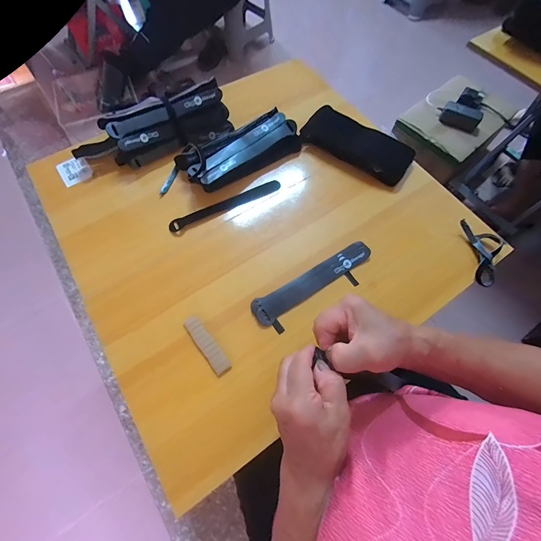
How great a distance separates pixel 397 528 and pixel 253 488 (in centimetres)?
30.6

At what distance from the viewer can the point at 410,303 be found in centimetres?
40.3

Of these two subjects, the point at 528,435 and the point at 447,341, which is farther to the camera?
the point at 447,341

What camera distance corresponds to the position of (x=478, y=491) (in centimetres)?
17.8

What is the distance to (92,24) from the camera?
115.5 centimetres

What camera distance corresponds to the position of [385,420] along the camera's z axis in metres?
0.258

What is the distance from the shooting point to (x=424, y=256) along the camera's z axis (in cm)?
43.9

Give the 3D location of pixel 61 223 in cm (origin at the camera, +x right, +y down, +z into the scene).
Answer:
(-32.2, -7.3, 42.6)

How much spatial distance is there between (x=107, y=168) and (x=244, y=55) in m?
1.503

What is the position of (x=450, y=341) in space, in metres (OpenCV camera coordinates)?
(0.179, 0.071, 0.274)

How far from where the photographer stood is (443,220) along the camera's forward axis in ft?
1.514

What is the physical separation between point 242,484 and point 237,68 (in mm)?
1808

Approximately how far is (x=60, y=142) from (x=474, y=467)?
1647 mm

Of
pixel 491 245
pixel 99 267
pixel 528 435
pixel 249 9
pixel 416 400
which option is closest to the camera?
pixel 528 435

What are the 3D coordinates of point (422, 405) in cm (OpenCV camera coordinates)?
(13.6, 12.0, 24.7)

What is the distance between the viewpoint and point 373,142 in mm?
498

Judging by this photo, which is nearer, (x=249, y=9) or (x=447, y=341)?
(x=447, y=341)

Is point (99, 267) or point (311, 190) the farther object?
point (311, 190)

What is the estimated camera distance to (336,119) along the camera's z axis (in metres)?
0.520

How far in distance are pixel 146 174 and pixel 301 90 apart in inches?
13.30

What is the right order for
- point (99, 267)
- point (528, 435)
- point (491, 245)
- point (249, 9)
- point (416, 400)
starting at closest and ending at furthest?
point (528, 435)
point (416, 400)
point (99, 267)
point (491, 245)
point (249, 9)

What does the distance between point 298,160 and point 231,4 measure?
1.315 m

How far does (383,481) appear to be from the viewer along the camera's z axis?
20.8cm
